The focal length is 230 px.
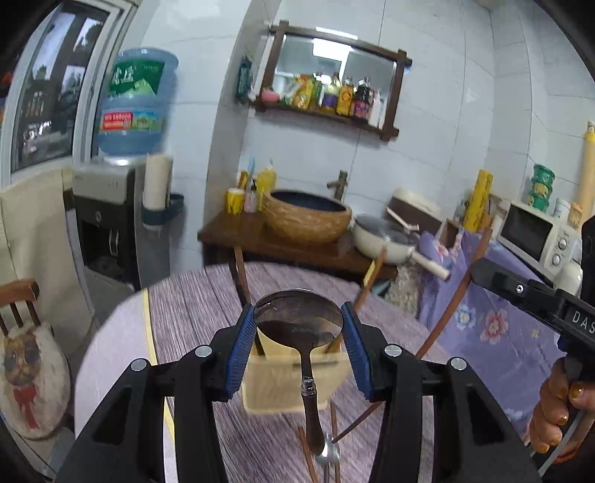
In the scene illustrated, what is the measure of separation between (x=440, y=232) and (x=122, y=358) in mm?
1573

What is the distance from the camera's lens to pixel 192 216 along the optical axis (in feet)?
2.71

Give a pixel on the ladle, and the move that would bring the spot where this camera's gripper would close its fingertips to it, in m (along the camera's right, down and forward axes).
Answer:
(298, 320), offset (0.000, 0.003, -0.012)

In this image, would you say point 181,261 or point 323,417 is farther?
point 181,261

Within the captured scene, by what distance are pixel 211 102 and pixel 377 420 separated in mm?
985

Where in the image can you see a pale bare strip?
[112, 346]

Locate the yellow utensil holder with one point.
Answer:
(294, 386)

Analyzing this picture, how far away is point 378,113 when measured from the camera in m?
0.92

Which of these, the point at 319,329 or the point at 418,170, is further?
the point at 418,170

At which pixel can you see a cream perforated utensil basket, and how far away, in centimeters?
(275,390), 24.1 centimeters

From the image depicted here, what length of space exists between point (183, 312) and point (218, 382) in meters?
0.42

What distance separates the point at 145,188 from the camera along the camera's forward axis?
1.849ft

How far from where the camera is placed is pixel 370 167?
110.4 cm

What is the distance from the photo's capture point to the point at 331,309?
12.0 cm

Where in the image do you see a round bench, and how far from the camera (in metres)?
[193,308], 0.434 metres

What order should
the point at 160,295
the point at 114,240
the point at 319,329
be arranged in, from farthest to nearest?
the point at 114,240 → the point at 160,295 → the point at 319,329

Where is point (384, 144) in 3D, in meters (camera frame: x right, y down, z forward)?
(0.452, -0.551, 1.049)

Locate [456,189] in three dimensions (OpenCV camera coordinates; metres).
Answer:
(0.971, -0.367, 1.116)

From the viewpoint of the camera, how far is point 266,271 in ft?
2.10

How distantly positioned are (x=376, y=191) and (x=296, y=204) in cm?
45.4

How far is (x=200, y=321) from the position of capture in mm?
408

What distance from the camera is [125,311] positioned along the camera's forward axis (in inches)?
13.92
